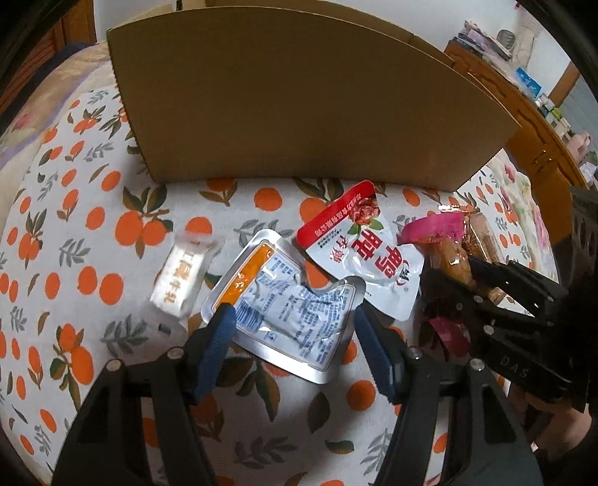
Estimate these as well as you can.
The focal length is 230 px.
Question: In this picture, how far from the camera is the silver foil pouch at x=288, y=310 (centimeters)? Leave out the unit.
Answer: 12.7

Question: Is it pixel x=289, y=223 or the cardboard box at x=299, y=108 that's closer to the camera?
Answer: cardboard box at x=299, y=108

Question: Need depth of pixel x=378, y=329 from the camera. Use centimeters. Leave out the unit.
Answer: 9.1

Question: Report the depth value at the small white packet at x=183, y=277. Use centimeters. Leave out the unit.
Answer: 11.4

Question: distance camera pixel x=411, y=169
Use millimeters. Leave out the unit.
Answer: 176

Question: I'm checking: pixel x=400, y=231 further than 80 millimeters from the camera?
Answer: Yes

